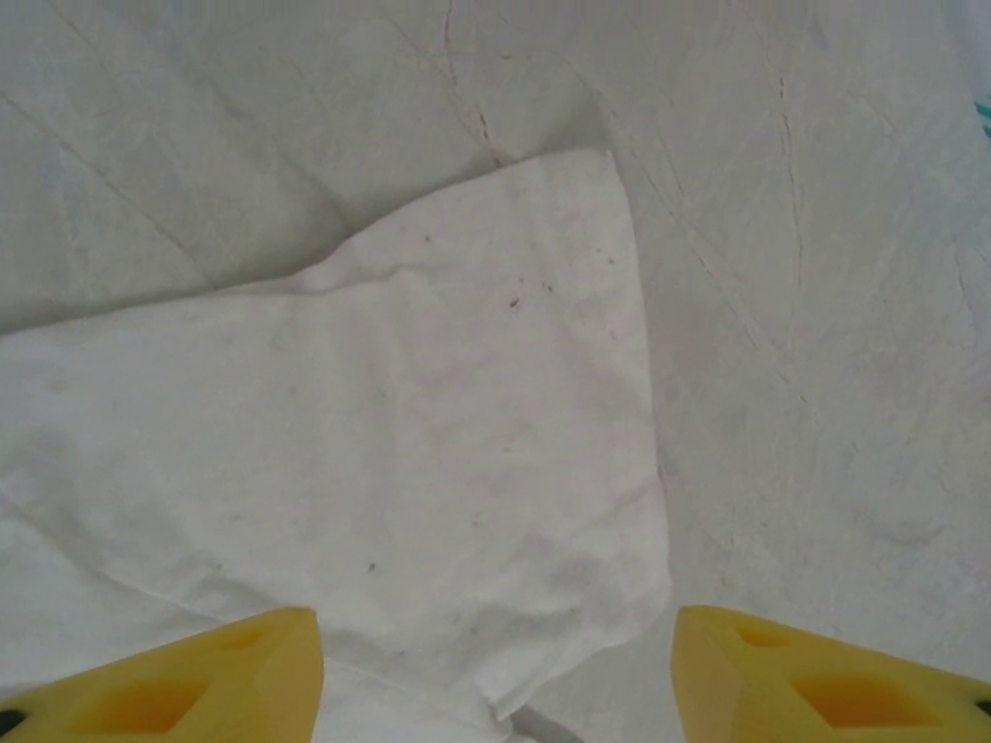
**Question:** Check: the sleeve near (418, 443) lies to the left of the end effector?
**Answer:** Yes.

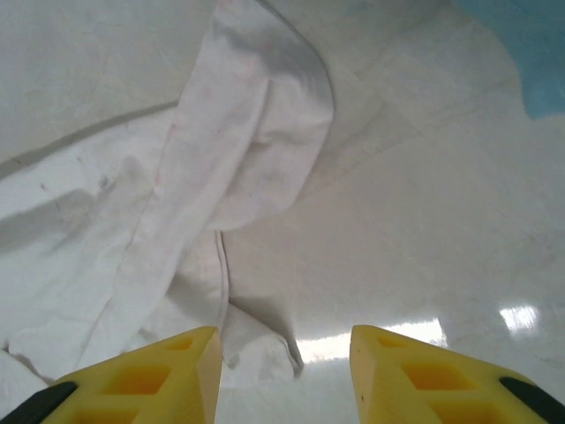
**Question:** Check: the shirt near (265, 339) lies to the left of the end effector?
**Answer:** Yes.

